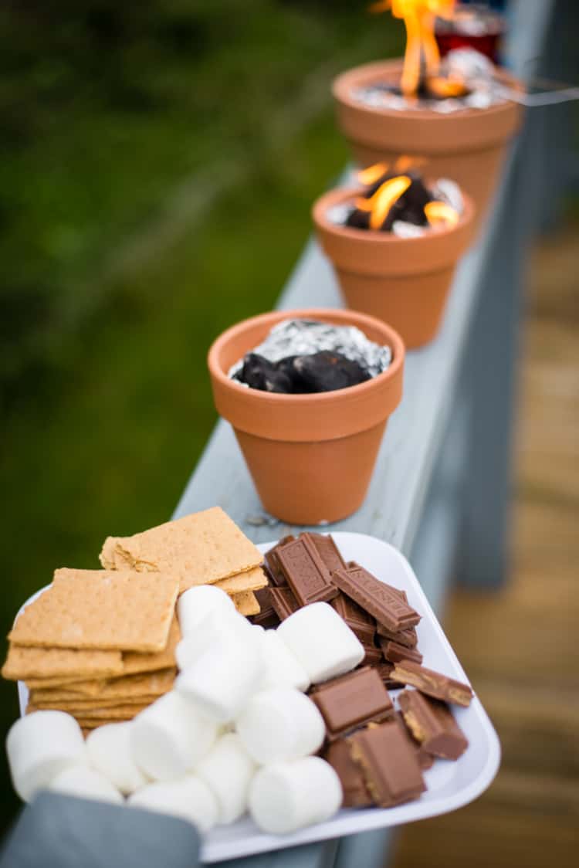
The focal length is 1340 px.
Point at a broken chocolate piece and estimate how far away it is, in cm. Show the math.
Pixel: (376, 597)
Edge pixels: (335, 571), (415, 625)
Size in the image = √((415 − 335)² + (625 − 571)²) = 97 px
Real size ≈ 4.2 cm
Depth = focal length × real size / size in the image = 1340 × 4.2 / 97 = 58.0 cm
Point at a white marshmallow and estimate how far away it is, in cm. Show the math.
Pixel: (170, 737)
Edge pixels: (139, 767), (197, 711)
Size in the image = √((197 − 139)² + (767 − 711)²) = 81 px
Real size ≈ 3.0 cm
Depth = focal length × real size / size in the image = 1340 × 3.0 / 81 = 49.6 cm
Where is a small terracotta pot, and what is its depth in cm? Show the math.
Pixel: (306, 428)
Edge pixels: (277, 312), (334, 520)
Size in the image = √((334 − 277)² + (520 − 312)²) = 216 px
Real size ≈ 10.5 cm
Depth = focal length × real size / size in the image = 1340 × 10.5 / 216 = 65.1 cm
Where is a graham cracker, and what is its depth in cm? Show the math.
Pixel: (100, 611)
Edge pixels: (18, 620), (174, 604)
Size in the image = √((174 − 18)² + (620 − 604)²) = 157 px
Real size ≈ 6.4 cm
Depth = focal length × real size / size in the image = 1340 × 6.4 / 157 = 54.6 cm
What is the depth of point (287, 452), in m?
0.65
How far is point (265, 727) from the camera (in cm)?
50.5
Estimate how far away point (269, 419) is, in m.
0.64
